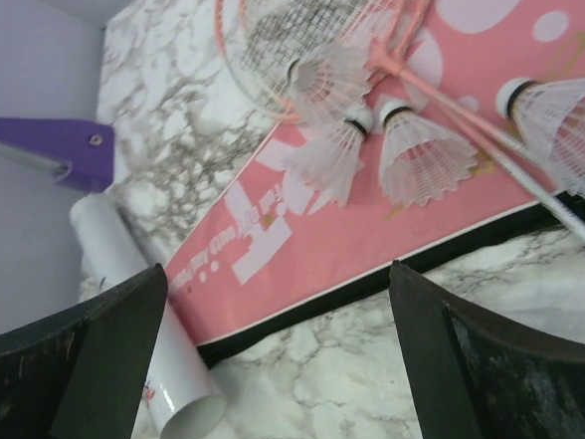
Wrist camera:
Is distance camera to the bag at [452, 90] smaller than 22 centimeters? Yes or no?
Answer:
No.
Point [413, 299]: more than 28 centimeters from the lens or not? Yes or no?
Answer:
No.
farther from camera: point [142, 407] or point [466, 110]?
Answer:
point [142, 407]
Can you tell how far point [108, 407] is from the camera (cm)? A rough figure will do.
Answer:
10
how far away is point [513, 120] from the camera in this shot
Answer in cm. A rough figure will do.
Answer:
25
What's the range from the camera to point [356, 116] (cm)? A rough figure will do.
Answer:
31
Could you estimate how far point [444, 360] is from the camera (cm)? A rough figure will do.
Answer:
10
